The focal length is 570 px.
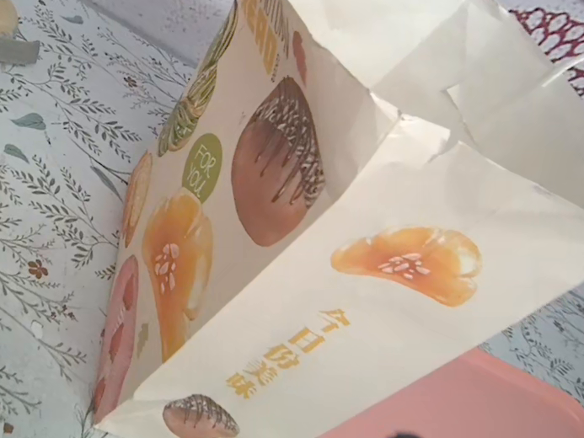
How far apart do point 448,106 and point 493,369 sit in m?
0.363

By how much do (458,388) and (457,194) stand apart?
0.439 metres

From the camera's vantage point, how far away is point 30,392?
0.332 m

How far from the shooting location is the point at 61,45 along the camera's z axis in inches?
20.33

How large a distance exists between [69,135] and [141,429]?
0.779ft

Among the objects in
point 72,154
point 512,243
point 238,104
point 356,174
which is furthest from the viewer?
point 72,154

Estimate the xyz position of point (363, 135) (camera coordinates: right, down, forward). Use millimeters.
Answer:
(22, -28, 208)

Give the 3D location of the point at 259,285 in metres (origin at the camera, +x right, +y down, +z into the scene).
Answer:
(-0.017, 0.026, 0.256)

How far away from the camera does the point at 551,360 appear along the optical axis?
0.791 meters

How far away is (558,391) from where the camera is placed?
730mm

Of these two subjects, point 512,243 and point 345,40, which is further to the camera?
point 345,40

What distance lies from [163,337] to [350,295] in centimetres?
10.2

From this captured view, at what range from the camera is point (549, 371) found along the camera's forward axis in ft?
2.537

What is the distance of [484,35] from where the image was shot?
391 mm

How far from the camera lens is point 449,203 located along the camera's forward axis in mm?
232

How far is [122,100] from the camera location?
0.534 m

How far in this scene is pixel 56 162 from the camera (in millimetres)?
437

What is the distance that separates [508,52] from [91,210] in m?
0.301

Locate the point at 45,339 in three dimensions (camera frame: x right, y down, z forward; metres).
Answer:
(-0.161, 0.076, 0.355)

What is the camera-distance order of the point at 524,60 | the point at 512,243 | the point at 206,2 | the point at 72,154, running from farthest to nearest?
the point at 206,2
the point at 72,154
the point at 524,60
the point at 512,243

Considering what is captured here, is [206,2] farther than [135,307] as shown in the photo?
Yes

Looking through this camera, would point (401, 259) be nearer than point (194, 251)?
Yes
